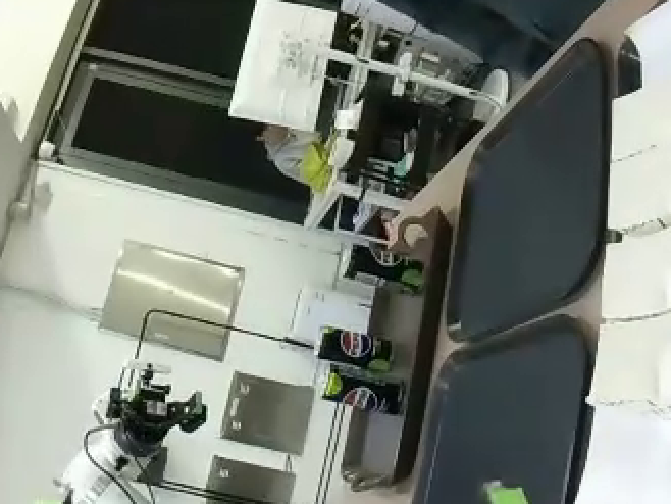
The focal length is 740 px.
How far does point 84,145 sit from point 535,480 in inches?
148.17

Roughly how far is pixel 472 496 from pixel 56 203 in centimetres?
360.2

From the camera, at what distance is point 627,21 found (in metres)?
0.614

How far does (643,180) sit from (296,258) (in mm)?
3663

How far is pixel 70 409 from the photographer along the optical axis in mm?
3693

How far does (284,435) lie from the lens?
391.1 centimetres

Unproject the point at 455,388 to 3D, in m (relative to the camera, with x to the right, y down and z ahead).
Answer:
(0.135, 0.150, 0.804)

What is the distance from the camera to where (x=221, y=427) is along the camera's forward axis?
3.856 m

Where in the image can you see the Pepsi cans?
(357, 360)

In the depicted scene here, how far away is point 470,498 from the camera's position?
0.698m

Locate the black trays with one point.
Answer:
[531,194]

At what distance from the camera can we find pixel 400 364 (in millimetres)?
986

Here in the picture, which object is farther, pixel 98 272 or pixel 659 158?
pixel 98 272

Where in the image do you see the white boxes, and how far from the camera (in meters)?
[663, 298], 0.399 meters

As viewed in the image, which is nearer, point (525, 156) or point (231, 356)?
point (525, 156)

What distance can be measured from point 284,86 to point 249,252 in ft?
5.006

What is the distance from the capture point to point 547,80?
0.749m

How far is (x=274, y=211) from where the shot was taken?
408.4 centimetres

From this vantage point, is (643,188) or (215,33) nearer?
(643,188)

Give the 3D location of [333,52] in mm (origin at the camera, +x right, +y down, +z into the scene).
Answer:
(1, -749, 2707)
